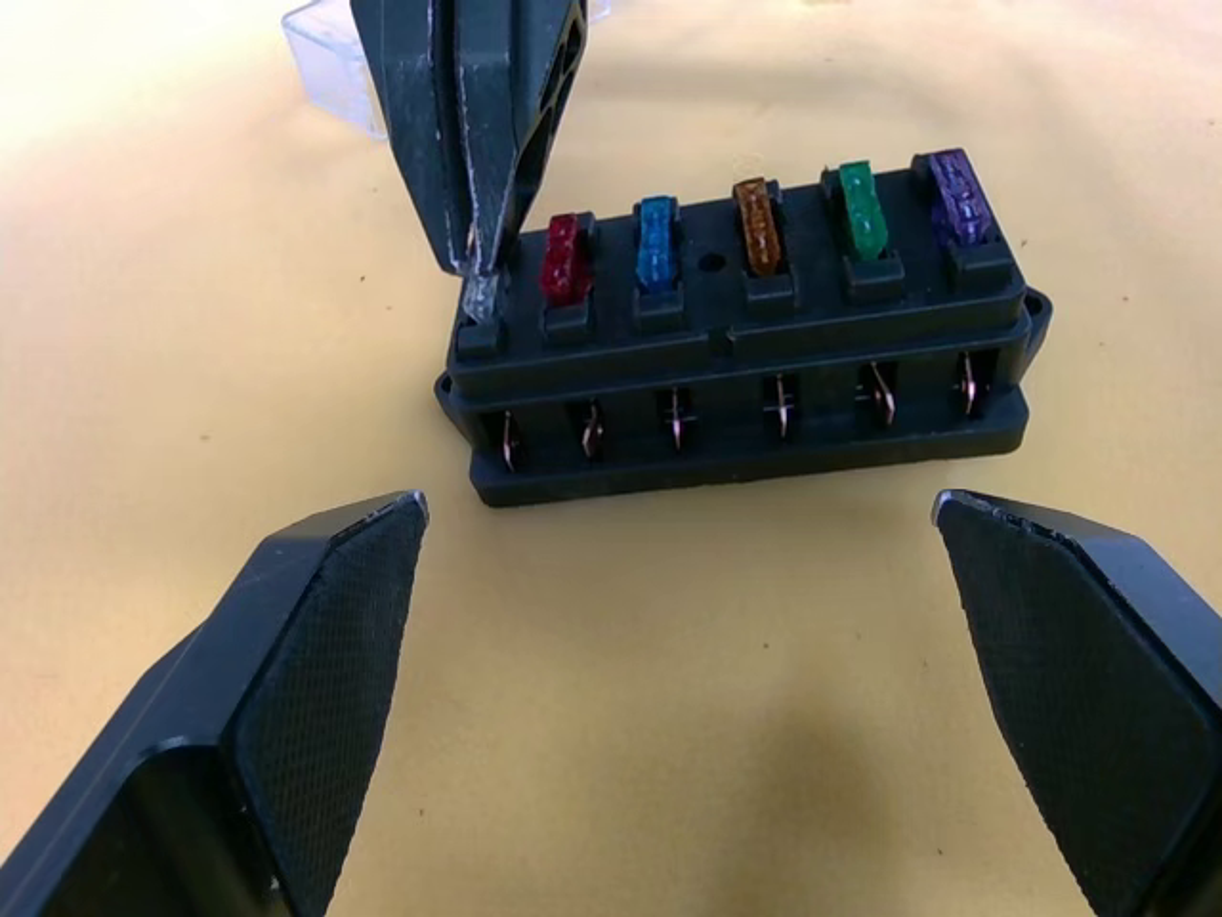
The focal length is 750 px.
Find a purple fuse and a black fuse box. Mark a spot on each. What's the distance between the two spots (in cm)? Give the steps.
Purple fuse: at (961, 211), depth ≈ 11.9 cm
Black fuse box: at (842, 362), depth ≈ 12.1 cm
Difference in the image plane ≈ 3.0 cm
Depth difference = 12.1 - 11.9 = 0.2 cm
Straight-line distance = sqrt(difference in the image plane^2 + depth difference^2) = sqrt(3.0^2 + 0.2^2) = 3.0 cm
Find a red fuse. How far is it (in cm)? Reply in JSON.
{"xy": [566, 277], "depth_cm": 12.2}
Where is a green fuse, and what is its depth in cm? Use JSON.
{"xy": [867, 228], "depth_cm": 11.9}
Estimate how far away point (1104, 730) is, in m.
0.067
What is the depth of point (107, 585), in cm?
13.1
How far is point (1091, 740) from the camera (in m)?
0.069
